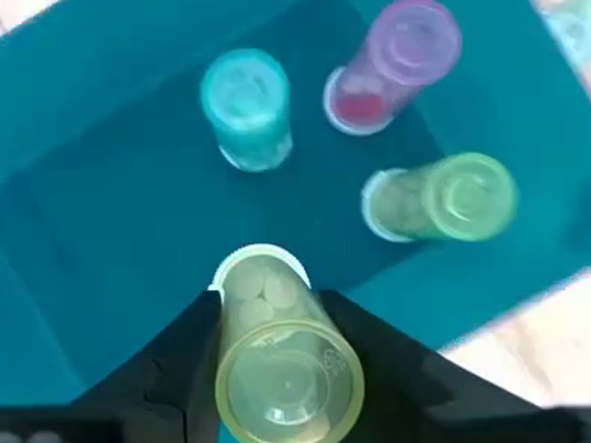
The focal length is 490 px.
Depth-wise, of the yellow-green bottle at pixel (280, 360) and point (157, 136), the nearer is the yellow-green bottle at pixel (280, 360).
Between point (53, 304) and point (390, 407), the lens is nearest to point (390, 407).
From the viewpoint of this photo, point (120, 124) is 179mm away.
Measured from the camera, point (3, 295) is 166mm away.
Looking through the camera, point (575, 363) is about 199mm away.
